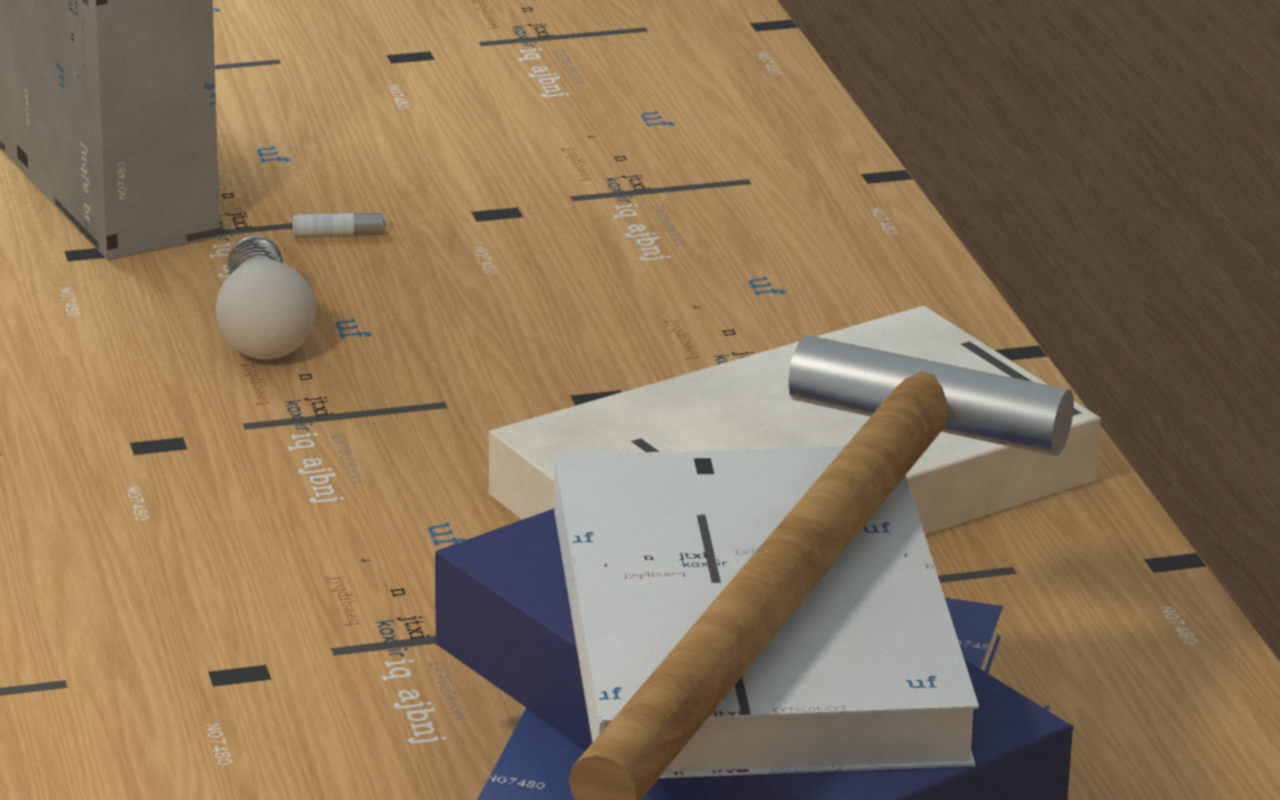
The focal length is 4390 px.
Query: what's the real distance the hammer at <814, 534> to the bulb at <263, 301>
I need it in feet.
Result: 1.5 feet
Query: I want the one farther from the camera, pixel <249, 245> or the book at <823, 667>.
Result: Pixel <249, 245>
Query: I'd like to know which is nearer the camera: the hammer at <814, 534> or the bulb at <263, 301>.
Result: The hammer
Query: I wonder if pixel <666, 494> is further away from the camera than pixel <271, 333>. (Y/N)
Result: N
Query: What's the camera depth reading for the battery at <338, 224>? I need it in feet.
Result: 7.0 feet
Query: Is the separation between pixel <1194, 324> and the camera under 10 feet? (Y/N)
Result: N
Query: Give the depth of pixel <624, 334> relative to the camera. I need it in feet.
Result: 6.7 feet
